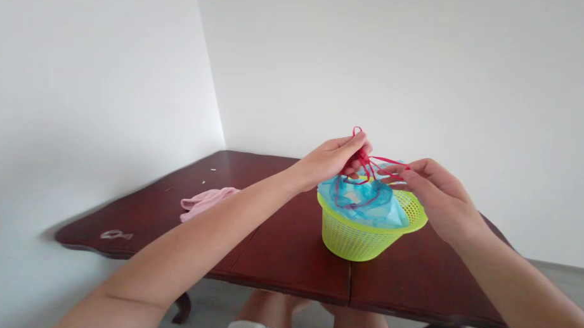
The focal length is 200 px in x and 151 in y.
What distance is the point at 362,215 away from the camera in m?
0.333

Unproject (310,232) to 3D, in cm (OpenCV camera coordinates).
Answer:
(6.1, 29.0, 60.7)

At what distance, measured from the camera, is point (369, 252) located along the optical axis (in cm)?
44.8

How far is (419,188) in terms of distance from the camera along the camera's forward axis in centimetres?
22.9

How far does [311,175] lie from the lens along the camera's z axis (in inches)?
10.44

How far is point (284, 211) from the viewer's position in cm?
69.8

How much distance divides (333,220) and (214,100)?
3.583ft

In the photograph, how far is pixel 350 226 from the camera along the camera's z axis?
0.390 metres

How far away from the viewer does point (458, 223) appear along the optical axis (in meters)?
0.198

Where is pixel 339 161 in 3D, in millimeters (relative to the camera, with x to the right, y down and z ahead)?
(68, -3, 273)

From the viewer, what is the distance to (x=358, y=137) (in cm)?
28.2

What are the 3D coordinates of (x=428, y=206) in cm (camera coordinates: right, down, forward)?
(16.6, 6.9, 21.8)

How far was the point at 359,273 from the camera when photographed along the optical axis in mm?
466
